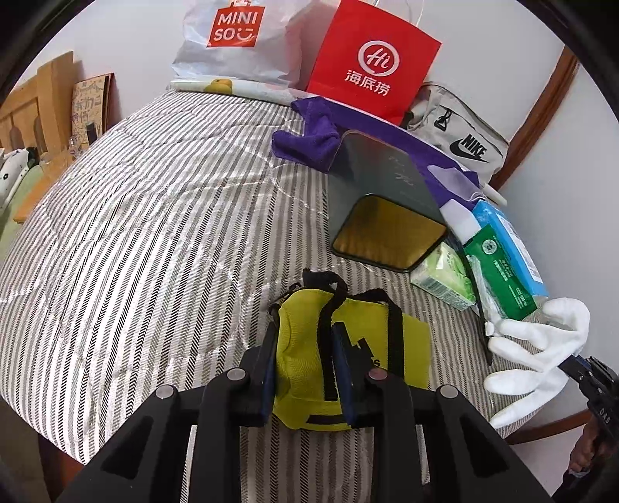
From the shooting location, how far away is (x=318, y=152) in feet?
0.755

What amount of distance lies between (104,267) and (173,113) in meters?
0.272

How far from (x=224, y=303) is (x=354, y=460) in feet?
0.405

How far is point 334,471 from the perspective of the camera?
0.096 metres

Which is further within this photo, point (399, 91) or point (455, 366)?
point (399, 91)

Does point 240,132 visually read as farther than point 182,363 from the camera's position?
Yes

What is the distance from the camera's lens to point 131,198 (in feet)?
0.504

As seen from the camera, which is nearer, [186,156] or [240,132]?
[186,156]

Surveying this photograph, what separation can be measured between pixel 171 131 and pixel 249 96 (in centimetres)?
18.9

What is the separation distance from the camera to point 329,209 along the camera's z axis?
0.205 m

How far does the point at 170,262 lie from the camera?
5.41 inches

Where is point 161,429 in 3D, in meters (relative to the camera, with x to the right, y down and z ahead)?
(-0.042, 0.046, 0.047)

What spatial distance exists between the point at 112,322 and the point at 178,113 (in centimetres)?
31.0

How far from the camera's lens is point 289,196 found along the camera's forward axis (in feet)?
0.690

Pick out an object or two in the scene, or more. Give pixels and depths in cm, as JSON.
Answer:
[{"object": "striped quilt", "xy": [135, 232], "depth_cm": 13.9}, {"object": "yellow drawstring pouch", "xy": [372, 322], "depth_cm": 12.8}]

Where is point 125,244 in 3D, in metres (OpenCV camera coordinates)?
(-0.127, -0.017, 0.131)

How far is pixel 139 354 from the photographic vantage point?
101mm

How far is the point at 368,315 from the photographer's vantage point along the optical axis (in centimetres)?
13.0
